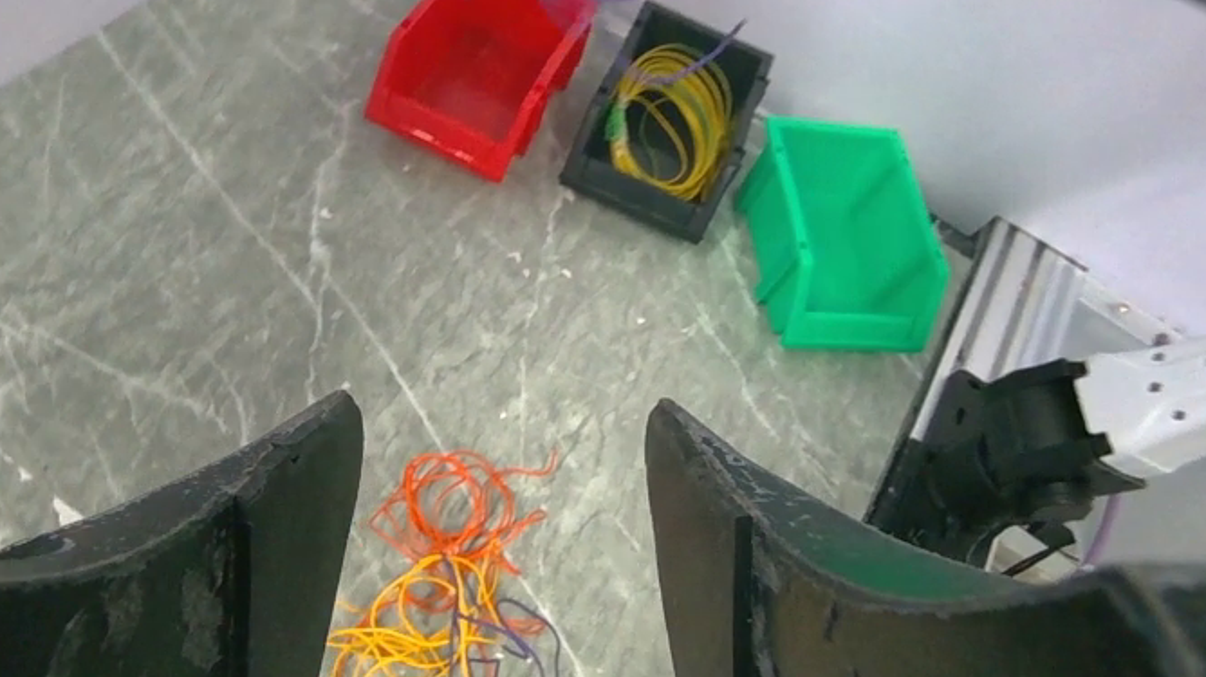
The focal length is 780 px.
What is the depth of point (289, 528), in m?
0.104
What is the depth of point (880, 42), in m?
0.679
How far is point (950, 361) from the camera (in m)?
0.638
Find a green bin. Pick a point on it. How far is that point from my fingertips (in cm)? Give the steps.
Where the fingertips would meet: at (502, 408), depth ≈ 14.9 cm
Green bin: at (831, 203), depth ≈ 67.7 cm
Ahead = object depth - fingertip depth = 67.7 - 14.9 = 52.8 cm
Right of the fingertips ≈ 26.5 cm
Down from the fingertips ≈ -11.7 cm
Total distance = sqrt(ahead^2 + right^2 + down^2) = sqrt(52.8^2 + 26.5^2 + (-11.7)^2) = 60.2 cm
